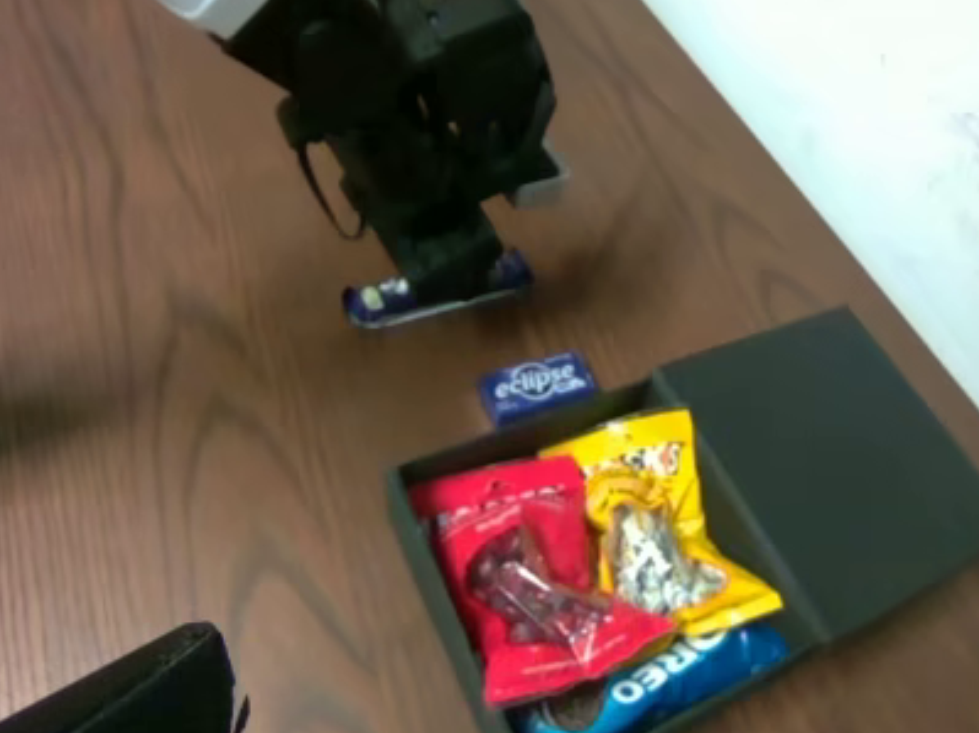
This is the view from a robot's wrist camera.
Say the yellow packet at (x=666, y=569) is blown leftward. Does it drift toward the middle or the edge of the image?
The middle.

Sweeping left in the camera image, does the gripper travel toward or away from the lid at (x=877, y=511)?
Away from.

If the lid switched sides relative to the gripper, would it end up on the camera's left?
Yes.

